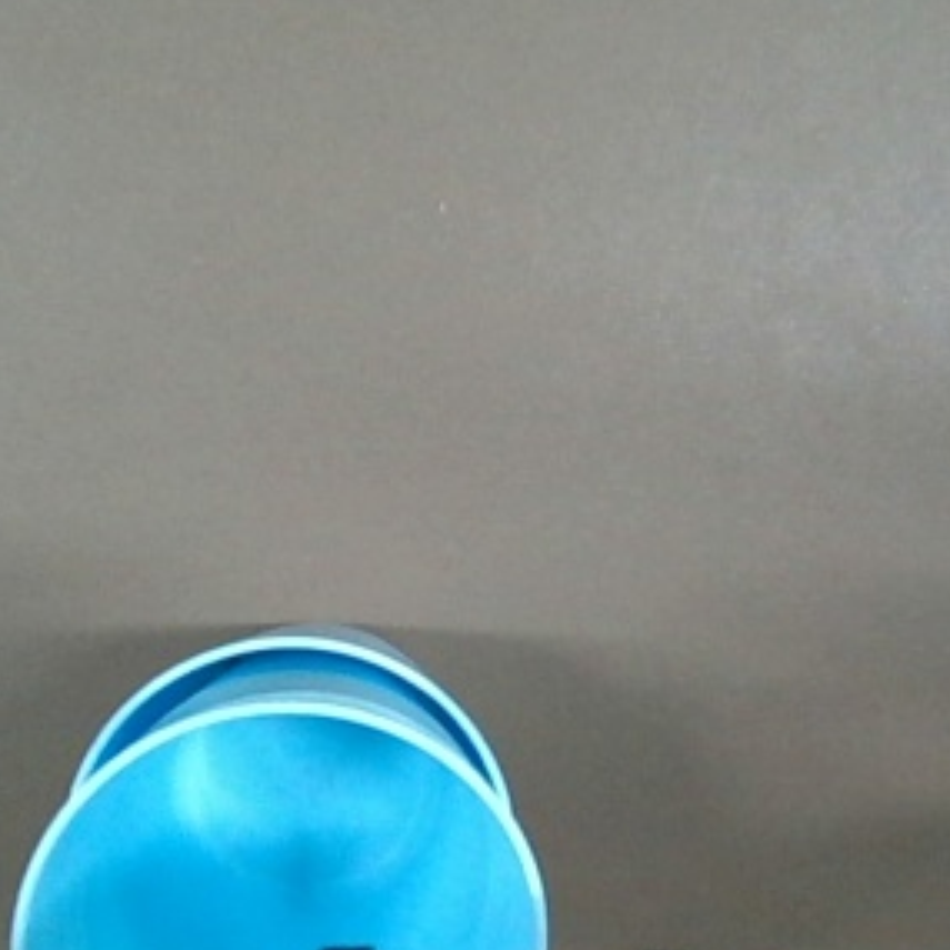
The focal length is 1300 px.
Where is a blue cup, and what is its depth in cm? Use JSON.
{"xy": [291, 801], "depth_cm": 28.8}
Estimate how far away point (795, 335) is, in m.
0.304
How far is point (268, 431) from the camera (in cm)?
29.0
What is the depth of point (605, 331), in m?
0.298
